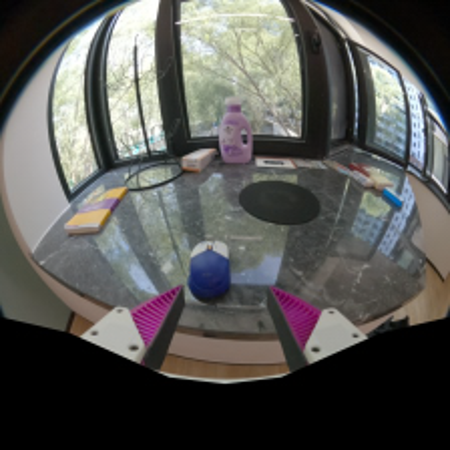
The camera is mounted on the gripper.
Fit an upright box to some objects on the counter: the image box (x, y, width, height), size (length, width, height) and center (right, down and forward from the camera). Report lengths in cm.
blue computer mouse: [189, 241, 42, 58]; [9.4, 5.9, 4.4]; [-2.2, 6.4, 26.3] cm

